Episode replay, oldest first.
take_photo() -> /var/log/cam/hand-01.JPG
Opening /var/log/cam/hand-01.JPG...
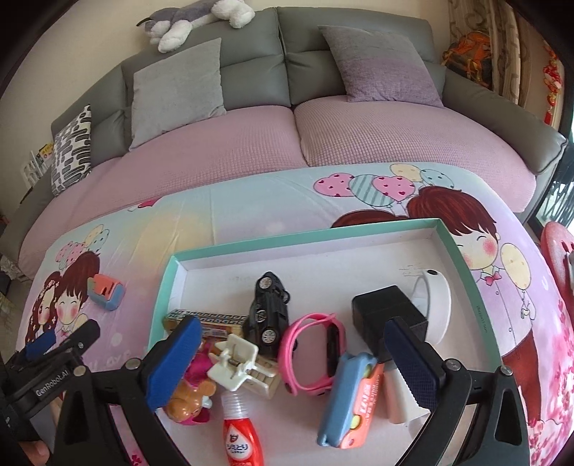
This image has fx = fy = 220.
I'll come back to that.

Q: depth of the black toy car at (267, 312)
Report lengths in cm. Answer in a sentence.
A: The black toy car at (267, 312) sits 16 cm from the camera.
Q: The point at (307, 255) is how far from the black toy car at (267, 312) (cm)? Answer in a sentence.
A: The actual distance between the black toy car at (267, 312) and the point at (307, 255) is close to 8 cm.
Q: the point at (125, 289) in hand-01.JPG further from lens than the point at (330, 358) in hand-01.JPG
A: yes
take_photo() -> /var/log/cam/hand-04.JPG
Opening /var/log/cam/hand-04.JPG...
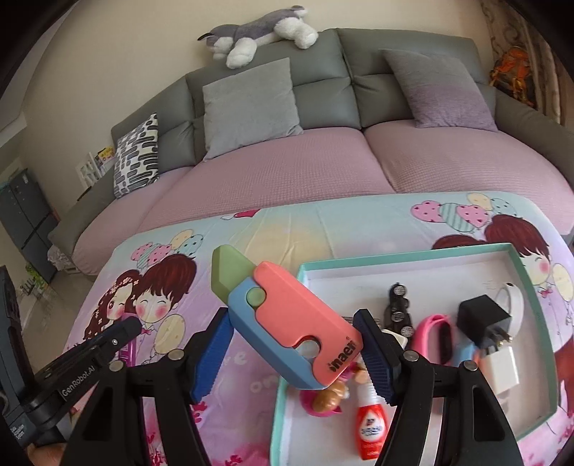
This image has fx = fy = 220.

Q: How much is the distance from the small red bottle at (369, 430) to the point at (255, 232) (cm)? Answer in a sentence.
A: As the crow flies, the small red bottle at (369, 430) to the point at (255, 232) is 33 cm.
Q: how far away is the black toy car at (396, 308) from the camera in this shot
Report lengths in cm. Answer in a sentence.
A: In this image, the depth of the black toy car at (396, 308) is roughly 19 cm.
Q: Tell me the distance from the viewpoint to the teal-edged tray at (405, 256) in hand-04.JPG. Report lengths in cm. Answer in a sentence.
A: From where the picture was taken, the teal-edged tray at (405, 256) in hand-04.JPG is about 23 cm away.
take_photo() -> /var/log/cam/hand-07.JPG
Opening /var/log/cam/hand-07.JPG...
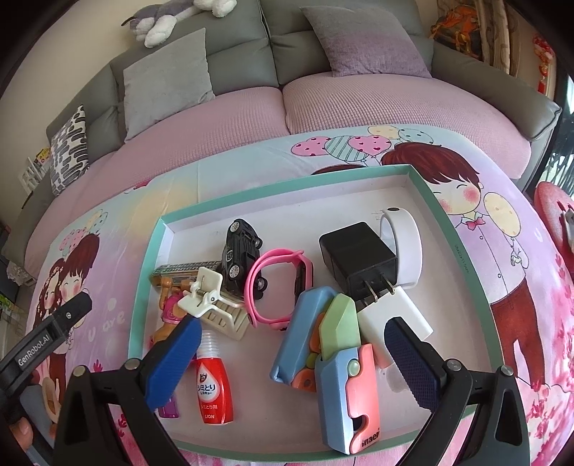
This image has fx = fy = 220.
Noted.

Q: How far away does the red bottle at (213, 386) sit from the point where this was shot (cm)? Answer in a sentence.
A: The distance from the camera to the red bottle at (213, 386) is 13 cm.
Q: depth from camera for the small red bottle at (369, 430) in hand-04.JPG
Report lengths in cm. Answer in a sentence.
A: The distance from the camera to the small red bottle at (369, 430) in hand-04.JPG comes out to 13 cm.
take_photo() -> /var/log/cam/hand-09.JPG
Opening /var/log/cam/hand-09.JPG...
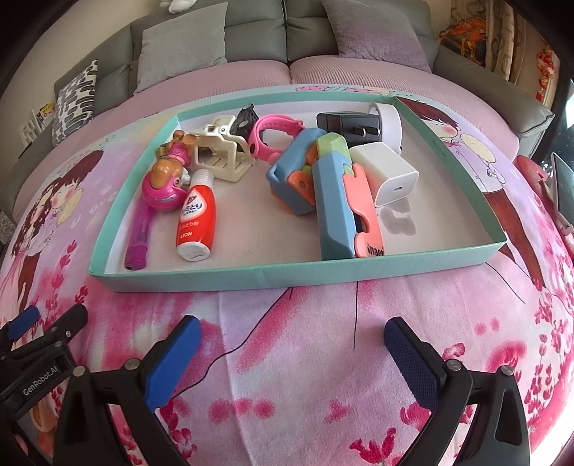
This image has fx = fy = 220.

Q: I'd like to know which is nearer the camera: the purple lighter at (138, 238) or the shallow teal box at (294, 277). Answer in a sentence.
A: Between the purple lighter at (138, 238) and the shallow teal box at (294, 277), the one that comes first in depth is the shallow teal box.
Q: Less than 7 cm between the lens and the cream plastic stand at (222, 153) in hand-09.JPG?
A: no
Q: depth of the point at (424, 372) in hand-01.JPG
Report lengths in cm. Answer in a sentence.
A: The distance from the camera to the point at (424, 372) in hand-01.JPG comes out to 6 cm.
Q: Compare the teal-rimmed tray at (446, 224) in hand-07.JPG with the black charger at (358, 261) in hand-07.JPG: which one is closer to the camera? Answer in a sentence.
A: Of the two, the teal-rimmed tray at (446, 224) in hand-07.JPG and the black charger at (358, 261) in hand-07.JPG, the one nearest the camera is the black charger.
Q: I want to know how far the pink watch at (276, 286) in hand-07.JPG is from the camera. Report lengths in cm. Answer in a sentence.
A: The pink watch at (276, 286) in hand-07.JPG lies at roughly 18 cm from the camera.
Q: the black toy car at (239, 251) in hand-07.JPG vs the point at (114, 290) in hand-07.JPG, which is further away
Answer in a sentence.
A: Between the black toy car at (239, 251) in hand-07.JPG and the point at (114, 290) in hand-07.JPG, the more distant from the lens is the point at (114, 290) in hand-07.JPG.
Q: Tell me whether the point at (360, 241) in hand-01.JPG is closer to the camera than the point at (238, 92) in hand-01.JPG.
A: yes
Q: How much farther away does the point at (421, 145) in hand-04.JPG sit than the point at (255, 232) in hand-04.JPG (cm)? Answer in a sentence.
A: How much farther the point at (421, 145) in hand-04.JPG is than the point at (255, 232) in hand-04.JPG from the camera: 10 cm.
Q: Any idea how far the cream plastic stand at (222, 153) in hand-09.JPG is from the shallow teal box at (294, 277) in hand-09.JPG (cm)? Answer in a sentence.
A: The estimated distance from the shallow teal box at (294, 277) in hand-09.JPG to the cream plastic stand at (222, 153) in hand-09.JPG is 12 cm.
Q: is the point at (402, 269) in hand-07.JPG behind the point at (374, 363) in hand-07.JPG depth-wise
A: yes
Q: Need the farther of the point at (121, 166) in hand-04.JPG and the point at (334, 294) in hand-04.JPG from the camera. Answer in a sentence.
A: As for the point at (121, 166) in hand-04.JPG and the point at (334, 294) in hand-04.JPG, the farther away is the point at (121, 166) in hand-04.JPG.
